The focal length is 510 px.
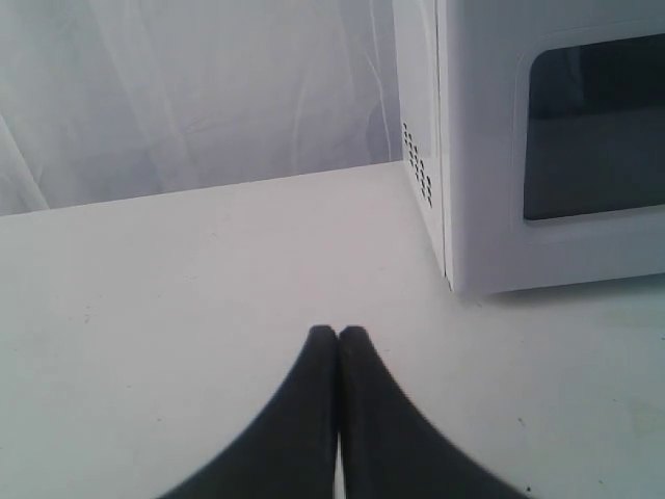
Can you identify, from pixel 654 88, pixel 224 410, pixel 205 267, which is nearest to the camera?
pixel 654 88

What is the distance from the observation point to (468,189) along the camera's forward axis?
0.967 ft

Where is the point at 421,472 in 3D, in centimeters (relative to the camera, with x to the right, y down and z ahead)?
(1.1, 3.1, 6.4)

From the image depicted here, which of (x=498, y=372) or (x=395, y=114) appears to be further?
(x=395, y=114)

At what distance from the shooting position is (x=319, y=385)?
0.292 ft

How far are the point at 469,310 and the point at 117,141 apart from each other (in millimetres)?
496

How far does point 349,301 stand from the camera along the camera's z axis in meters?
0.388

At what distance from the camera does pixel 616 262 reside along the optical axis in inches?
12.99

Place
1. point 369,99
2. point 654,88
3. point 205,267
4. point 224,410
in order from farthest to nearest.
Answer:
point 369,99 > point 205,267 > point 224,410 > point 654,88

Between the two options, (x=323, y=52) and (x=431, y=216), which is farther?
(x=323, y=52)

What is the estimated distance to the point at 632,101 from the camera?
0.265 metres

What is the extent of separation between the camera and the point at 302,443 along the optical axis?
0.072 m

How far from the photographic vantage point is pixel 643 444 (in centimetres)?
28.1

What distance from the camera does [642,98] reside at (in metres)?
0.264

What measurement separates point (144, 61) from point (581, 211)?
1.604 ft

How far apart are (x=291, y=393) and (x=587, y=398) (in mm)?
276

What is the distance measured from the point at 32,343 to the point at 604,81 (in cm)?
44.7

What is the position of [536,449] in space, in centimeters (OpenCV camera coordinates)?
(11.4, 12.3, 28.6)

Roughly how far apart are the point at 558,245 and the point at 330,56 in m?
0.356

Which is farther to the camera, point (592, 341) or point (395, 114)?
point (395, 114)

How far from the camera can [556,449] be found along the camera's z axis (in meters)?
0.285

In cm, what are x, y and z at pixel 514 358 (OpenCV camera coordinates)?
(11.7, 8.4, 32.8)

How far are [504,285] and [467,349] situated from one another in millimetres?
49
